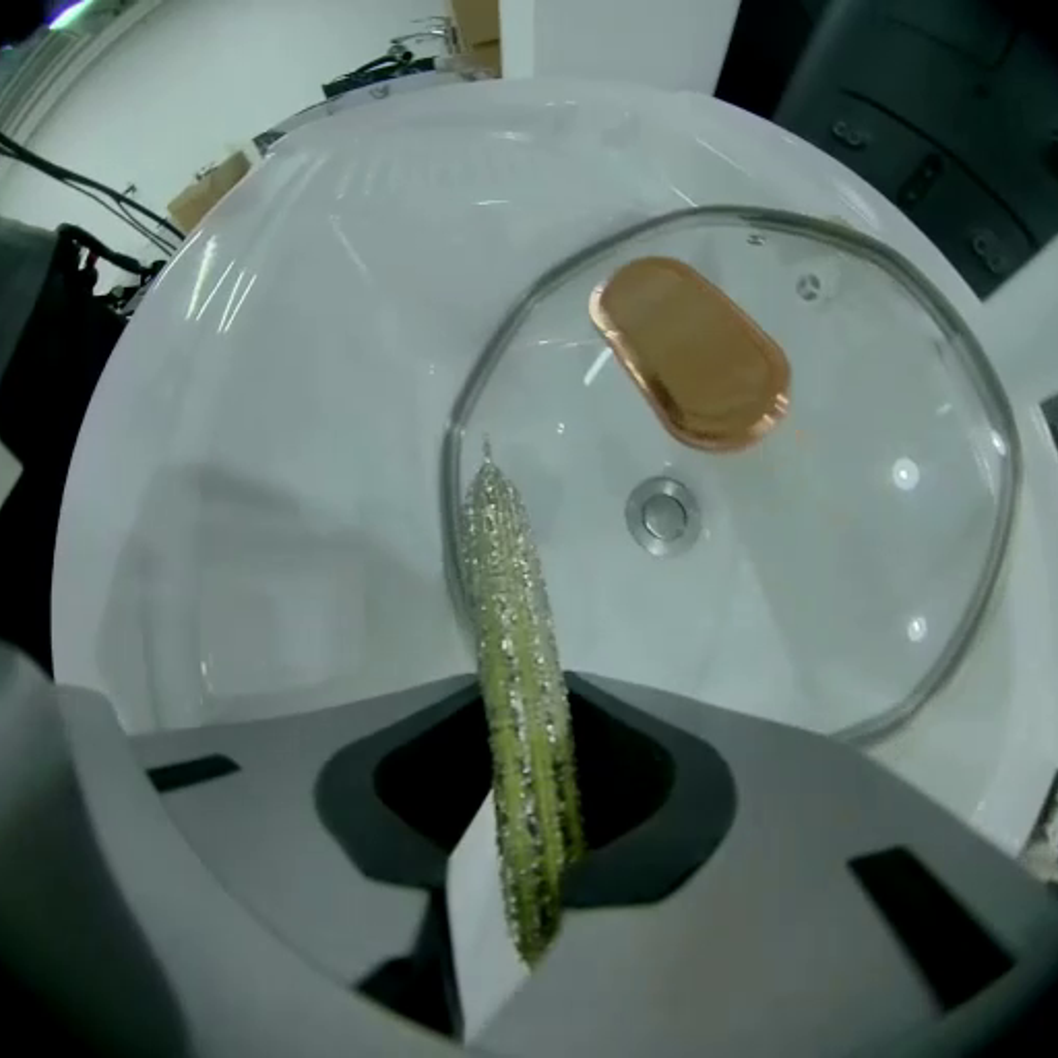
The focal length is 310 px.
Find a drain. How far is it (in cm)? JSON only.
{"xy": [662, 513], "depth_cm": 22.4}
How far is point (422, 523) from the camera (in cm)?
21.4
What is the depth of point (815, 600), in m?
0.20
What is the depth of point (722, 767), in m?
0.05
